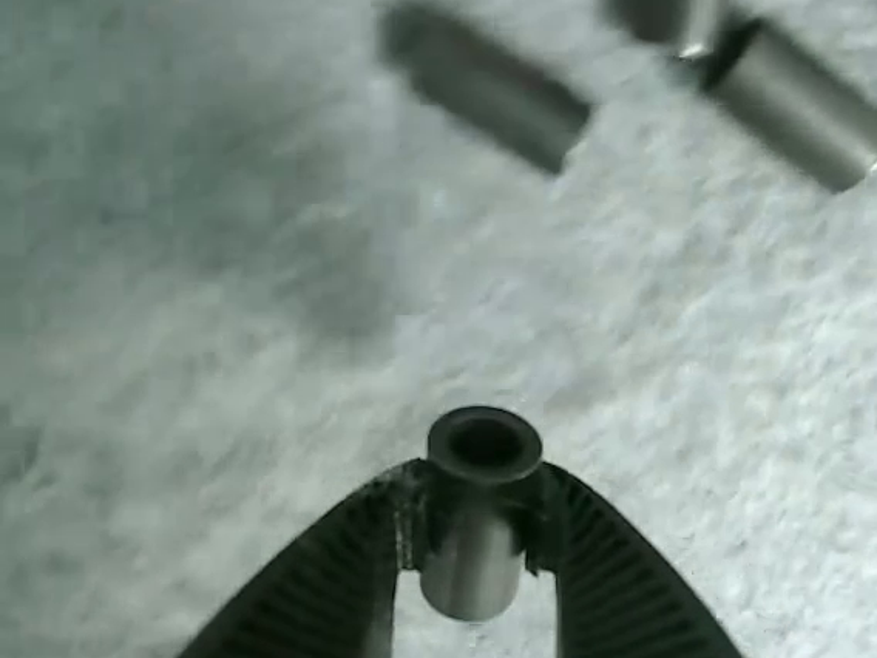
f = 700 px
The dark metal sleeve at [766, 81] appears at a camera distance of 4.9 in.
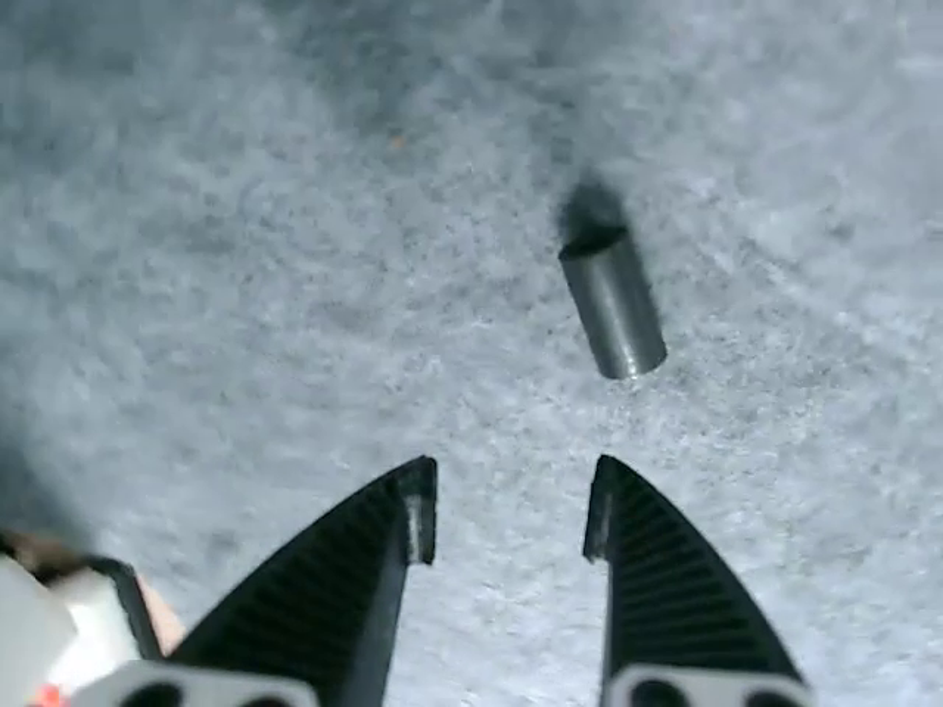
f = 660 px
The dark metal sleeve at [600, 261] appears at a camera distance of 5.9 in.
